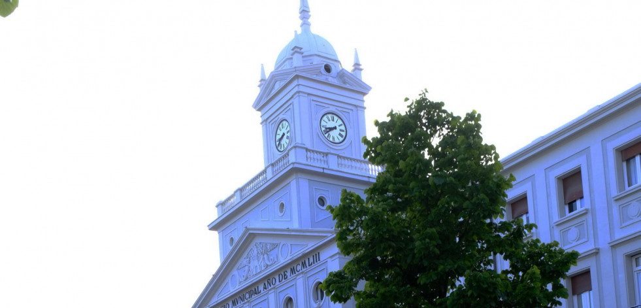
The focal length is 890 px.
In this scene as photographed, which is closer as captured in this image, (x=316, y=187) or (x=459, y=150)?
(x=459, y=150)

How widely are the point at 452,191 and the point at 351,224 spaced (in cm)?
229

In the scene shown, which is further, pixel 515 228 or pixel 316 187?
pixel 316 187

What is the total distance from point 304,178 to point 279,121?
607 cm

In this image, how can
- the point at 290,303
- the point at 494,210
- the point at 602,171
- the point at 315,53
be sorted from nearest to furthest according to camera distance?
1. the point at 494,210
2. the point at 602,171
3. the point at 290,303
4. the point at 315,53

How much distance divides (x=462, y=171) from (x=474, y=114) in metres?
1.90

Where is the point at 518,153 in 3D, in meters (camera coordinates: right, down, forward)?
(5.97, -0.02, 26.81)

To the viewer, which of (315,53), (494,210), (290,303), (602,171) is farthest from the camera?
(315,53)

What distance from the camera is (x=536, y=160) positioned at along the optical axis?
1047 inches

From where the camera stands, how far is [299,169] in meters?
42.2

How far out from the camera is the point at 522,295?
54.7 ft

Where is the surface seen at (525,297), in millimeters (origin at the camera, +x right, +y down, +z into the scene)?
(3839, 2686, 16688)

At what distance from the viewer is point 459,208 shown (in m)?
17.8

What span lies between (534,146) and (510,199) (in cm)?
199

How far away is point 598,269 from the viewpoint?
23.7 meters

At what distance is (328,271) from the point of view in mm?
36344

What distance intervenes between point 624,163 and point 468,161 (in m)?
7.73

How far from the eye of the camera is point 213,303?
45594mm

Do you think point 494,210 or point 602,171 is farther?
point 602,171

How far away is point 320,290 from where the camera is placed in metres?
37.0

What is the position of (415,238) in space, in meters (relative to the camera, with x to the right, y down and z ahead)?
(1.84, 1.64, 17.27)

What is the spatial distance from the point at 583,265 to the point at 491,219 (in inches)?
278

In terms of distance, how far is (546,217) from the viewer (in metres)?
25.6
